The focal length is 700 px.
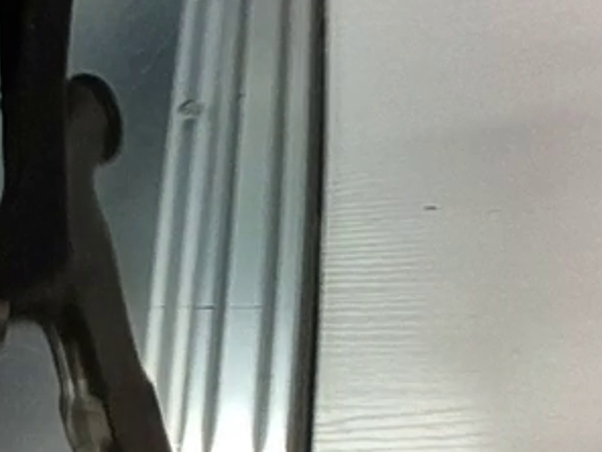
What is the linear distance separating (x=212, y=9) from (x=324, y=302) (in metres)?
0.208

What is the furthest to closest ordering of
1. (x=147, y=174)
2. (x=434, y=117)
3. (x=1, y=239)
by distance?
(x=147, y=174), (x=434, y=117), (x=1, y=239)

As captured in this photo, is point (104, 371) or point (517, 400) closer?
point (104, 371)

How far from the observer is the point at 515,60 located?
0.363m

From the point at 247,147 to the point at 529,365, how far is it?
196 millimetres

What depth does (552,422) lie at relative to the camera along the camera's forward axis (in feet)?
1.001

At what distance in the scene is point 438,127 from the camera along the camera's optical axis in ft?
1.212

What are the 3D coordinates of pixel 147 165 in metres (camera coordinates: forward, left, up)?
(0.427, 0.095, 0.037)

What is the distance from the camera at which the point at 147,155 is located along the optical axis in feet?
1.412

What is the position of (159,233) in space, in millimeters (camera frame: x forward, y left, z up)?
(404, 82, -4)

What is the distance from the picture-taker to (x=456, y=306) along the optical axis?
33.9 centimetres

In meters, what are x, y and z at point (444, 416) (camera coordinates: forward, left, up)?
(0.325, -0.070, -0.091)

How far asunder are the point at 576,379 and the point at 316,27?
250 millimetres

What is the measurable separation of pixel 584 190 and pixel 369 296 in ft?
0.398

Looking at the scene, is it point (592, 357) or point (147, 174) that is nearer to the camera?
point (592, 357)

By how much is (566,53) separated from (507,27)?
0.038 metres

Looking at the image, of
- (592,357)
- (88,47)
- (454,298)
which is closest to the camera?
(592,357)

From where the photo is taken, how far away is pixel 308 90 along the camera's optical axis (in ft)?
1.309

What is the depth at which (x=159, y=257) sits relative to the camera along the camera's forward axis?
39.9cm

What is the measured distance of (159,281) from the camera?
39.4cm

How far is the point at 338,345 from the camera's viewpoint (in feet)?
1.167

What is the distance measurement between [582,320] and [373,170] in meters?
0.137

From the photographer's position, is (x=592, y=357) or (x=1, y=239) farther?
(x=592, y=357)
